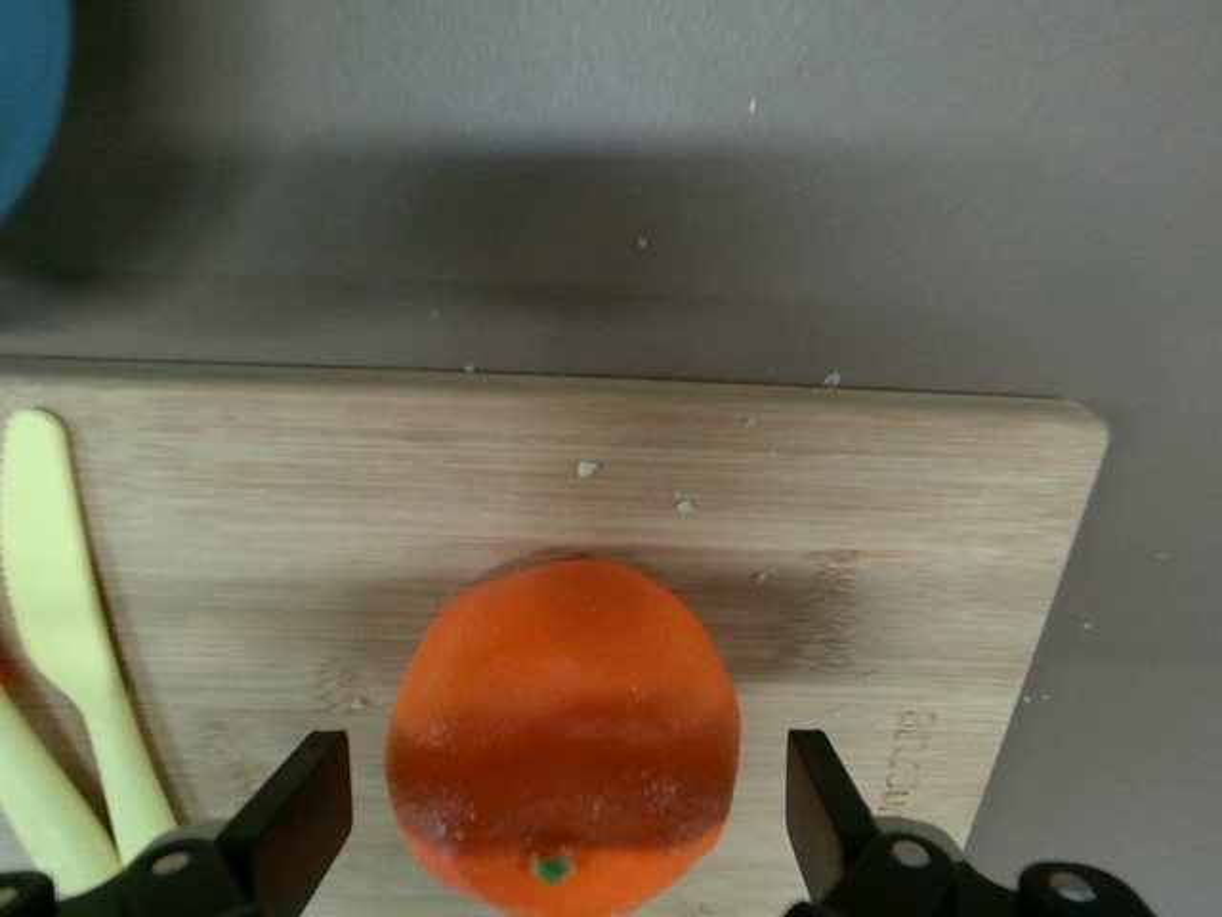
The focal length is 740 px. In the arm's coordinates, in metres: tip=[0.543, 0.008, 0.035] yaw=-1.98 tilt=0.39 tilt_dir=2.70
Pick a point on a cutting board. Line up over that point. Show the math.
Cutting board: at (863, 543)
Going straight down, the gripper lands at: (570, 747)
Error right in the image: about 0.068 m
Error up in the image: about 0.034 m
Image right, in the arm's axes = (cos(yaw), sin(yaw)) = (cos(-1.98), sin(-1.98)) = (-0.398, -0.917)
Image up, in the arm's axes = (-sin(yaw), cos(yaw)) = (0.917, -0.398)
Move = error right * image right + error up * image up = 0.068 * (-0.398, -0.917) + 0.034 * (0.917, -0.398) = (0.004, -0.076) m
Target = tip + move = (0.543, 0.008) + (0.004, -0.076) = (0.547, -0.068) m
Distance to move = sqrt(0.004^2 + (-0.076)^2) = 0.076 m
Lined up to begin with (within 0.02 m)? 0.076 >= 0.02, so no
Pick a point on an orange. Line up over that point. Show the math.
Orange: at (562, 749)
Going straight down, the gripper lands at: (570, 747)
Error right in the image: about 0.001 m
Error up in the image: about 0.025 m
Image right, in the arm's axes = (cos(yaw), sin(yaw)) = (cos(-1.98), sin(-1.98)) = (-0.398, -0.917)
Image up, in the arm's axes = (-sin(yaw), cos(yaw)) = (0.917, -0.398)
Move = error right * image right + error up * image up = 0.001 * (-0.398, -0.917) + 0.025 * (0.917, -0.398) = (0.023, -0.011) m
Target = tip + move = (0.543, 0.008) + (0.023, -0.011) = (0.566, -0.003) m
Distance to move = sqrt(0.023^2 + (-0.011)^2) = 0.025 m
Lined up to begin with (within 0.02 m)? 0.025 >= 0.02, so no
